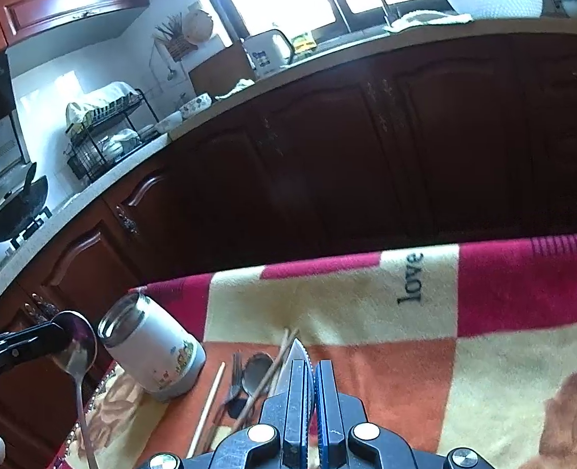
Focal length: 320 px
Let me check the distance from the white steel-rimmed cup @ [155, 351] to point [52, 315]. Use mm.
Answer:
approx. 663 mm
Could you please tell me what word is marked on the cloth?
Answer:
The word "love"
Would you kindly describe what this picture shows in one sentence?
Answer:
A robot gripper is over a patchwork-coloured cloth holding a white cup, chopsticks, a fork and spoons, with a kitchen counter and dark wooden cabinets behind.
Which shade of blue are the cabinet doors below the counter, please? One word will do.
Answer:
Brown
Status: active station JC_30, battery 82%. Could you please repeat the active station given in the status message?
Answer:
JC_30
